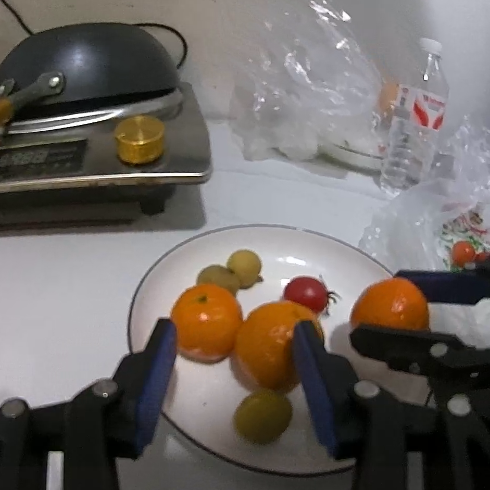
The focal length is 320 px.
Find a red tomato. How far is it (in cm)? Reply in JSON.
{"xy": [308, 291], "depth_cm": 18.9}
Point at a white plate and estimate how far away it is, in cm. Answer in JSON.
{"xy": [204, 395], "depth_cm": 15.0}
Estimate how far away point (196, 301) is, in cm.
15.9
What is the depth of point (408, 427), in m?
0.064
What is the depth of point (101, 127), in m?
0.273
